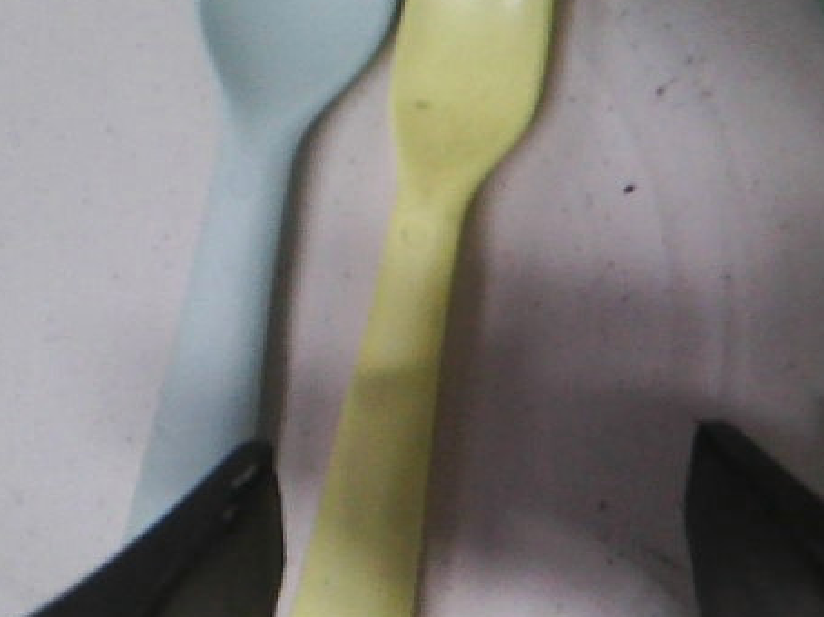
1. Suppose the plate near (676, 258) moved straight down the image without any sideways drift. Would it end up in the right half of the frame? Format: JSON
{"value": "yes"}
2. Of right or left, which half of the picture contains the part of the plate near (676, 258)? Format: JSON
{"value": "right"}
